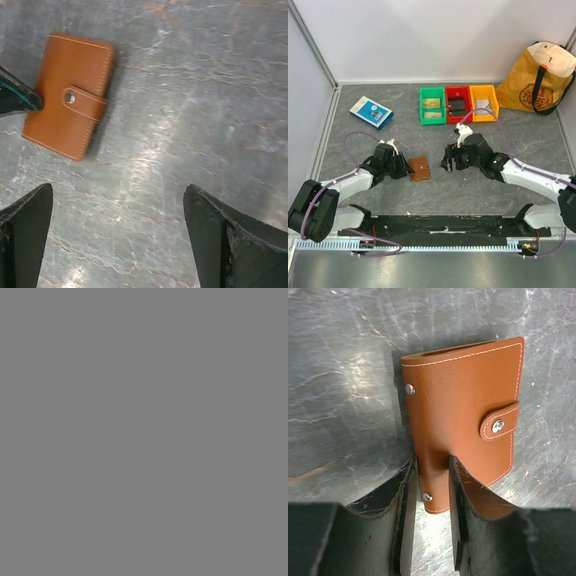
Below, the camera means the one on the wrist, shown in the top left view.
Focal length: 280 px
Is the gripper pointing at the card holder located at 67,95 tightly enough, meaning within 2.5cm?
no

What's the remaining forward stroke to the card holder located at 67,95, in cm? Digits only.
12.1

